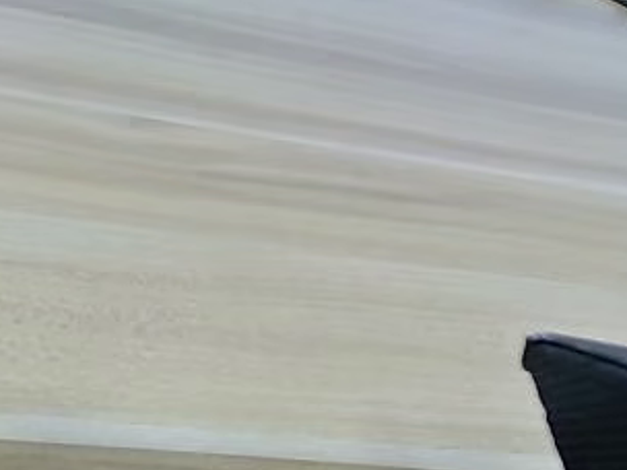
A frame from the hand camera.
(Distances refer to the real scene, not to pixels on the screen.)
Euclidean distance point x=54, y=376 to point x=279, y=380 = 0.05 meters.
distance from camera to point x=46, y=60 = 0.21 meters.
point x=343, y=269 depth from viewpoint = 0.18 meters.
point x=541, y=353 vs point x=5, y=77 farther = Point x=5, y=77.
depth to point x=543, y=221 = 0.23 meters.
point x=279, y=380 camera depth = 0.14 meters.
